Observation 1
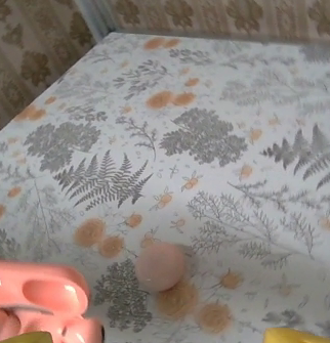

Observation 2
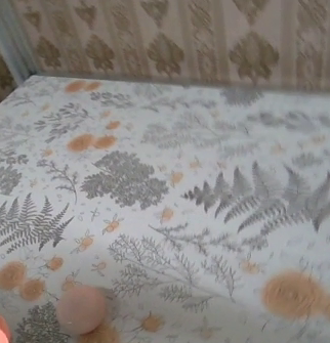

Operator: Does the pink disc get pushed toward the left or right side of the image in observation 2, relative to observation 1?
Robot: Left.
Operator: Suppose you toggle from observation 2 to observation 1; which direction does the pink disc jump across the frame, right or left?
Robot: Right.
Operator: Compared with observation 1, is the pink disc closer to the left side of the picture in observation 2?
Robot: Yes.
